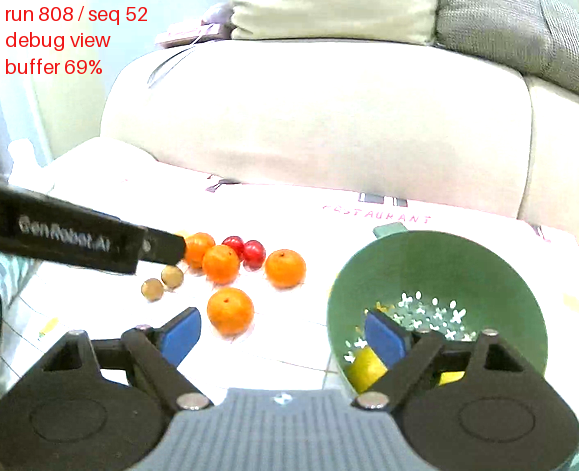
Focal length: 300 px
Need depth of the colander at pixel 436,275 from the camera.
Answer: approx. 296 mm
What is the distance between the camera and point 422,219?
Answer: approx. 439 mm
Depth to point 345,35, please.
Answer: approx. 490 mm
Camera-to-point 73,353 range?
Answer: approx. 66 mm
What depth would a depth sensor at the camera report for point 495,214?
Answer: approx. 465 mm
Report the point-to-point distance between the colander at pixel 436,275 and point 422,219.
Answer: approx. 165 mm
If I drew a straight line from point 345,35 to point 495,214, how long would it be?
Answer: approx. 432 mm
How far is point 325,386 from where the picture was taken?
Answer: approx. 249 mm
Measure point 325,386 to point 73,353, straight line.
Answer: approx. 229 mm
